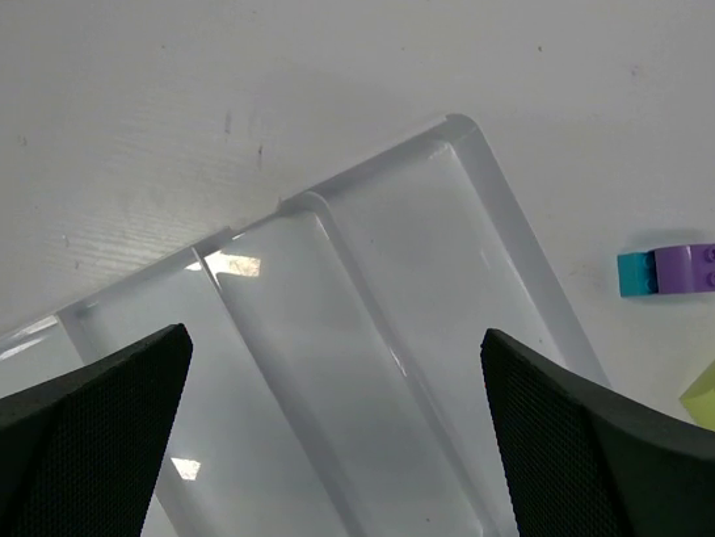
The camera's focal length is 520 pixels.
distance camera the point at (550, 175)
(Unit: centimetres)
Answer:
37.9 centimetres
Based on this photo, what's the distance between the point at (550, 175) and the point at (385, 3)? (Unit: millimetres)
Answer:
172 millimetres
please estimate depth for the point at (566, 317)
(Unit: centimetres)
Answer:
36.0 centimetres
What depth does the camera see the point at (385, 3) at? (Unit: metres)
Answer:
0.365 metres
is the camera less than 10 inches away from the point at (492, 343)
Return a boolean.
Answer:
true
